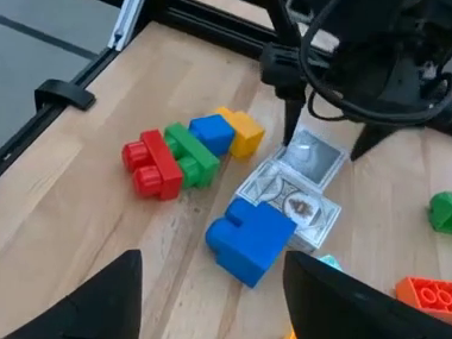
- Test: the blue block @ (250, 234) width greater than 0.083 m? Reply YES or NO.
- NO
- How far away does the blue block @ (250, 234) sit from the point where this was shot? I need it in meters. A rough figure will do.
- 0.32 m
